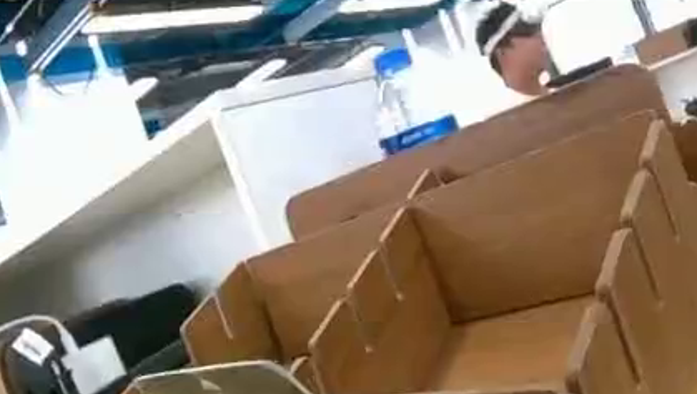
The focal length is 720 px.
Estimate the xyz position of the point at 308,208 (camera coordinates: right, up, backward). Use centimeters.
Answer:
(-2.0, -0.6, -35.9)

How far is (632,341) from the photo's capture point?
0.161 metres

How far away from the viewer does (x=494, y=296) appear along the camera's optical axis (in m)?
0.266

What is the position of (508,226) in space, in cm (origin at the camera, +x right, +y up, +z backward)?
(5.8, -1.1, -25.8)

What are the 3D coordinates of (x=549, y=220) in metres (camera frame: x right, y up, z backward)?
(0.070, -0.008, -0.248)

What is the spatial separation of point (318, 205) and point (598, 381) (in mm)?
218

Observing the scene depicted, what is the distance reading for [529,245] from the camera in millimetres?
255

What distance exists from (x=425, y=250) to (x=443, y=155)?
0.044 meters

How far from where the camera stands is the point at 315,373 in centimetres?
22.8

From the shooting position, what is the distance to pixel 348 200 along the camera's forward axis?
0.338 m

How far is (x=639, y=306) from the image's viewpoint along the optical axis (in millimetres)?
169

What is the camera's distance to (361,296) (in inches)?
9.88

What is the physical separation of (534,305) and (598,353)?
10.8 centimetres

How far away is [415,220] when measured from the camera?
0.927 ft

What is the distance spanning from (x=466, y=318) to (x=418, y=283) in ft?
0.077

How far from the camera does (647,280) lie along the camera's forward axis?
0.574 feet
